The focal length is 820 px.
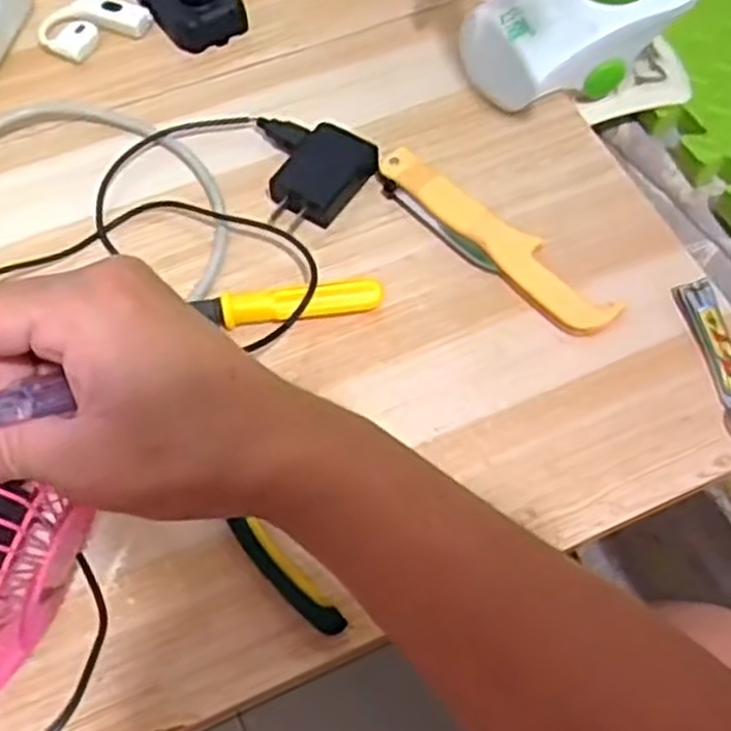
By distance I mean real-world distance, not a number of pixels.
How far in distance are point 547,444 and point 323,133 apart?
0.725 feet

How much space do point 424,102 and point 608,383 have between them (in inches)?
8.55

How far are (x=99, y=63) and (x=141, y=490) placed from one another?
39.3cm

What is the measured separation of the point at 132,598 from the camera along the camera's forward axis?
36.1 centimetres

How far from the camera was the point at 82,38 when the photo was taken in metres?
0.536

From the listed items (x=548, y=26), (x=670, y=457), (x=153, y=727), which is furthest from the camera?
(x=548, y=26)

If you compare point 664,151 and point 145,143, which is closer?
point 145,143

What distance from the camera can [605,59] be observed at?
0.503 m

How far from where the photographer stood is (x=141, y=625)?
35.7cm

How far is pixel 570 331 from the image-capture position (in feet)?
1.408

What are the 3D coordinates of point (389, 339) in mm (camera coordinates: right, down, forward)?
(12, -13, 432)

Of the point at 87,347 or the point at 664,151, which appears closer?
the point at 87,347

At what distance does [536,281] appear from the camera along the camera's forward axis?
0.439m

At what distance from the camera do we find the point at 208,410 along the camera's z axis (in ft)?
0.746

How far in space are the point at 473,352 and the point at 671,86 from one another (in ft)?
0.838

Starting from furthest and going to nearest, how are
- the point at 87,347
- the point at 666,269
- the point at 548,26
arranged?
the point at 548,26, the point at 666,269, the point at 87,347

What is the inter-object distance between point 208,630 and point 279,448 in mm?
159

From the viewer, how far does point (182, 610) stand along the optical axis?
14.19 inches

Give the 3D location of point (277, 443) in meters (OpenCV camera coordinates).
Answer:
(-0.025, 0.022, 0.236)

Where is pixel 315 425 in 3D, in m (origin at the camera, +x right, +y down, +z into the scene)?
(-0.015, 0.018, 0.246)

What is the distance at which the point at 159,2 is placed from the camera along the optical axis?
54.5 centimetres

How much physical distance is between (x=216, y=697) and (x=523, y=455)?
177 mm
